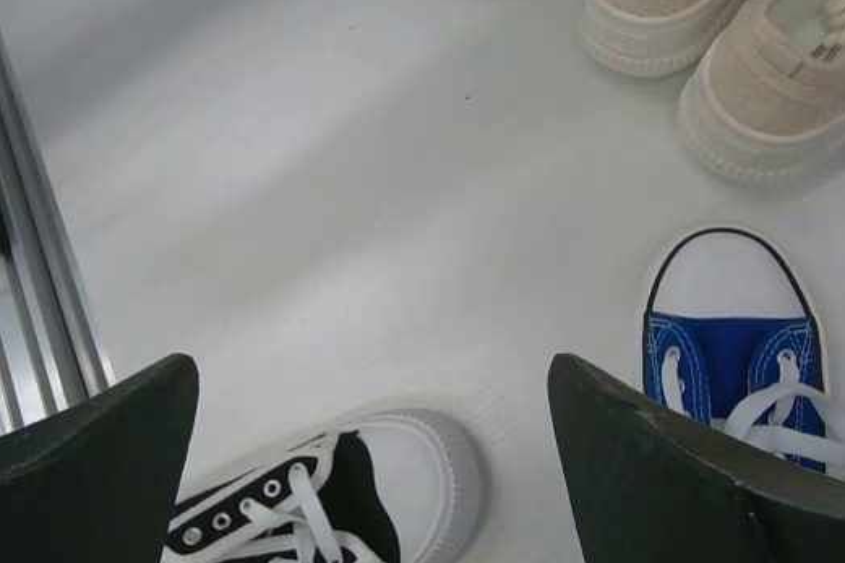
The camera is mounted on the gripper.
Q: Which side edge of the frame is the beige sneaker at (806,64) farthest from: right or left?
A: left
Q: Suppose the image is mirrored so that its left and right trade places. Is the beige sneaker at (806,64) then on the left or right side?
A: left
